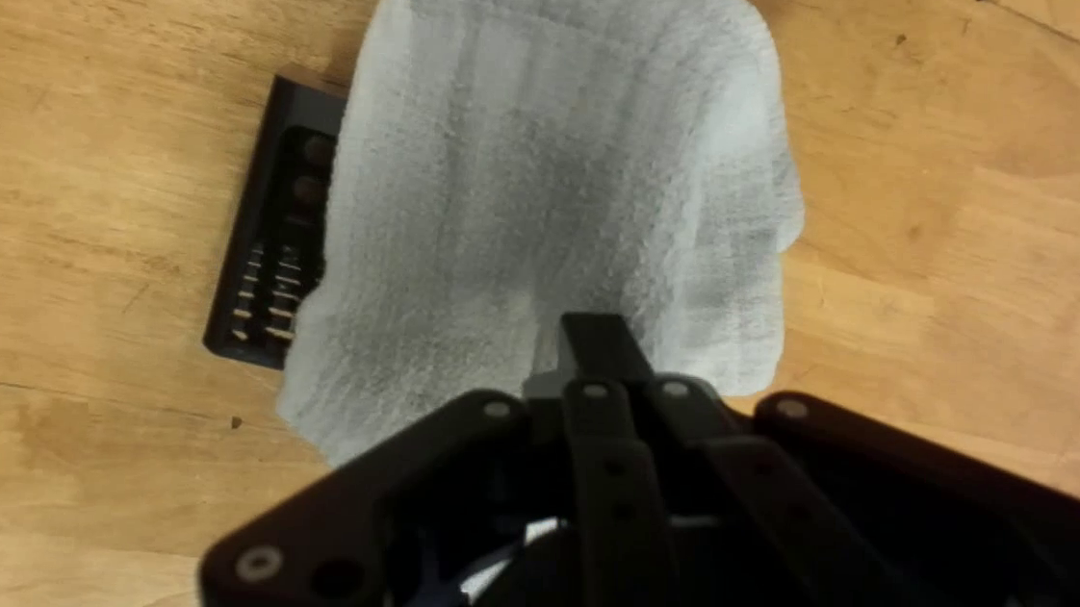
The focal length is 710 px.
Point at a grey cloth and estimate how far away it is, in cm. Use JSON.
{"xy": [564, 180], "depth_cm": 17.0}
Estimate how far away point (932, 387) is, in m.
0.429
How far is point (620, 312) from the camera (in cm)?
16.8
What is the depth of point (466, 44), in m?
0.169
